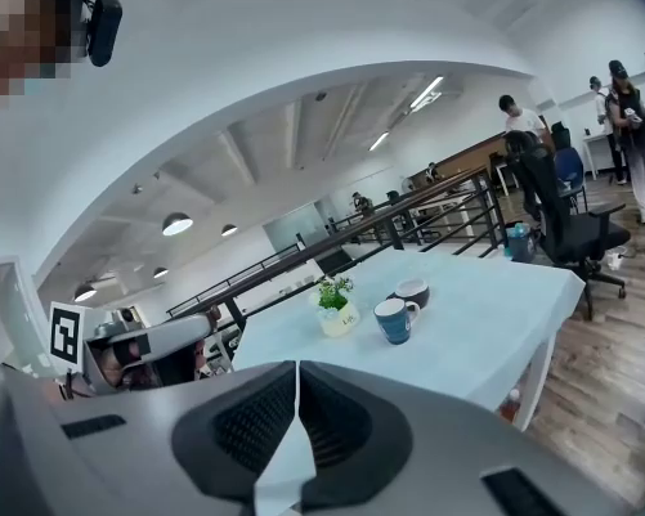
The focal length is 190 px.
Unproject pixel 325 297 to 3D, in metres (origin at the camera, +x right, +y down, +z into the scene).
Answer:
(0.008, 0.112, 0.539)

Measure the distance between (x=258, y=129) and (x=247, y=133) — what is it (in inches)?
9.29

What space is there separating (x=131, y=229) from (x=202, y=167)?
238.4 centimetres

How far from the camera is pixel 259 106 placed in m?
1.222

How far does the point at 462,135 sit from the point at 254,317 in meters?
6.003

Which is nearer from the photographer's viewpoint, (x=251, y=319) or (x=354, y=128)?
(x=251, y=319)

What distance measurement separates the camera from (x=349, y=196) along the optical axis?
238.59 inches

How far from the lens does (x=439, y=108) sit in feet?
13.090

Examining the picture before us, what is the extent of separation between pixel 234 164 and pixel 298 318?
4.795 meters

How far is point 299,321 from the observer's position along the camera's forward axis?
2.665 feet

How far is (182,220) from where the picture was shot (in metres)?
2.434

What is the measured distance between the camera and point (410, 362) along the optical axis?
0.368 metres

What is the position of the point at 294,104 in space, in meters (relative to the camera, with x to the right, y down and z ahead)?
(-0.459, -2.897, 3.109)

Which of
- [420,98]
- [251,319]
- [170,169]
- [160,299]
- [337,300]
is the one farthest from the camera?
[160,299]

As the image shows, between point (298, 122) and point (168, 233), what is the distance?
345.7 cm

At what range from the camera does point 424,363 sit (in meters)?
0.347

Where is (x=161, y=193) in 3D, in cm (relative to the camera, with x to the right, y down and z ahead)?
(-343.2, -143.7, 327.2)

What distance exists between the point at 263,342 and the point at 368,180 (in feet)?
20.849

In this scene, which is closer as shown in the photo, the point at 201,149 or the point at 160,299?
the point at 201,149

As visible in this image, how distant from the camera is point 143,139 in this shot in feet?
3.085

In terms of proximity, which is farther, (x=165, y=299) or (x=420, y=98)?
(x=165, y=299)

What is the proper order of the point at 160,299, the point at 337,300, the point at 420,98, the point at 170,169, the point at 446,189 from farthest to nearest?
the point at 160,299 → the point at 420,98 → the point at 170,169 → the point at 446,189 → the point at 337,300

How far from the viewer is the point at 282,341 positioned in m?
0.685
